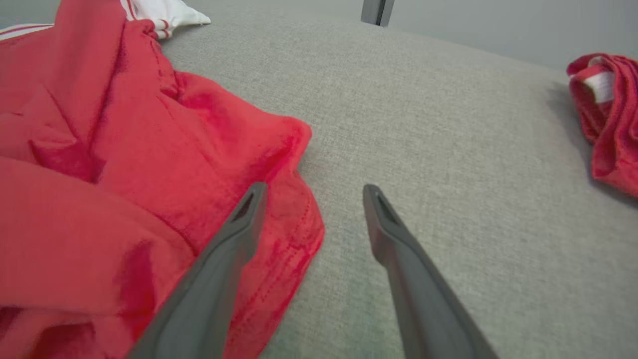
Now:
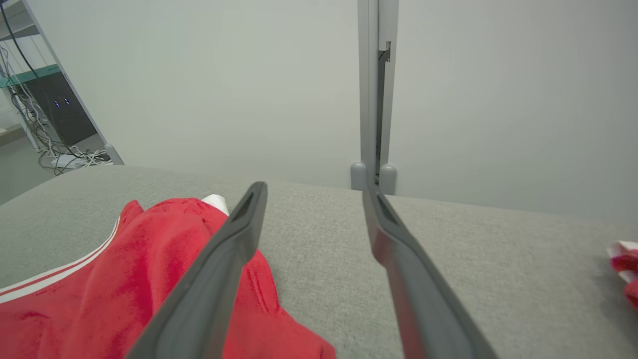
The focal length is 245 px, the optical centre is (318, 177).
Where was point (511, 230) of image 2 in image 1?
[491, 55]
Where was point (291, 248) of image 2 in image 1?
[288, 33]
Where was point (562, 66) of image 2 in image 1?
out of view
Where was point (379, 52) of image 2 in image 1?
out of view
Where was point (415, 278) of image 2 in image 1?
on the gripper
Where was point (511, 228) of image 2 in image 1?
[491, 55]
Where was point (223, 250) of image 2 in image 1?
on the gripper
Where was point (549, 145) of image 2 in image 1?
[546, 27]
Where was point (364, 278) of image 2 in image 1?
[354, 57]
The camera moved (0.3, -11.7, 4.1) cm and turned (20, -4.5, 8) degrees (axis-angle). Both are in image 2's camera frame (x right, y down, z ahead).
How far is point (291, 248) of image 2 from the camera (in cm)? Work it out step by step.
In image 1: (288, 33)
Lens distortion: small
Without the rotation = (288, 33) rotated by (-20, 4.5, -8) degrees = (298, 136)
Parallax in y = 136 - 248 = -112 px
Pixels from centre = 136 - 177 = -41 px
Depth = (focal length * move down - pixels from centre * move ahead) / parallax = (245 * (-11.7) - (-41) * 4.1) / (-112) = (-2866.5 - (-168.1)) / (-112) = -2698.4 / (-112) = 24.1 cm
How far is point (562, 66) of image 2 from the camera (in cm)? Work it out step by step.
In image 1: out of view, so can't triangulate
Depth ~ 35.8 cm
